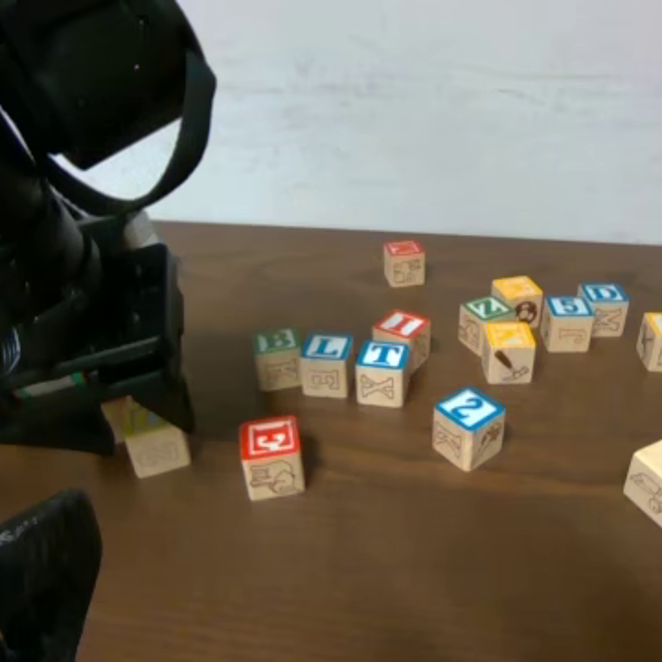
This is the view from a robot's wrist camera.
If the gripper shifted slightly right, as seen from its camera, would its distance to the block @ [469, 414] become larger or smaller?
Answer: smaller
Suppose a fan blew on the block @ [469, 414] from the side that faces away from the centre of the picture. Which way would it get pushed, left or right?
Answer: left
